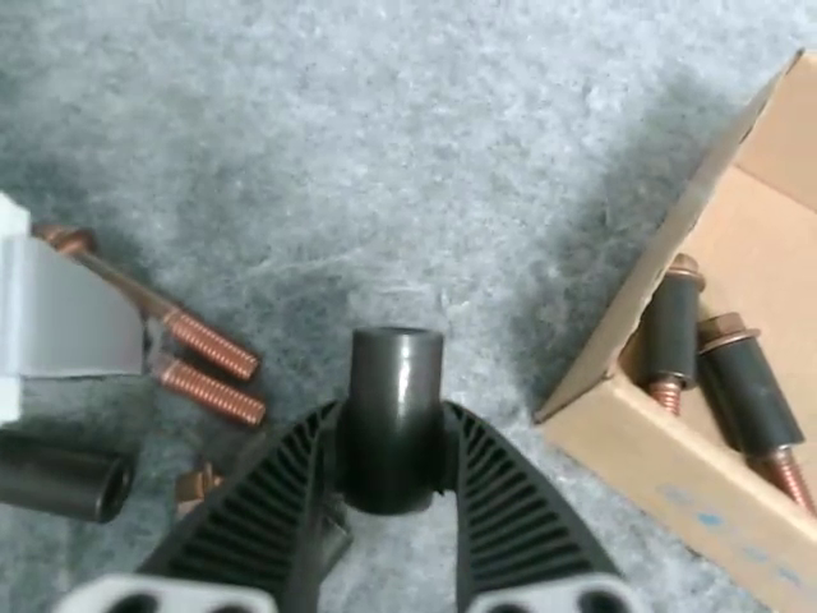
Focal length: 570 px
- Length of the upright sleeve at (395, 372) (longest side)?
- 3.8 cm or so.
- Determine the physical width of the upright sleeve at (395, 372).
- 2.2 cm or so.
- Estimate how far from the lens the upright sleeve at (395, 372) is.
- It's roughly 12.0 cm from the lens.
